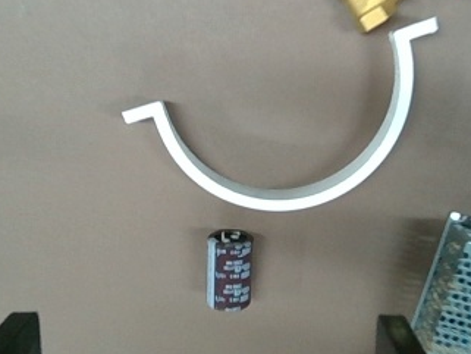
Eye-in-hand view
Input: To line up the gripper with the white curved bracket, which way, right or left, should the gripper be moved in the camera's view?
Output: Right
Input: Listing them right to left as the camera sees them, which should I name first, the white curved bracket or the capacitor?
Output: The white curved bracket
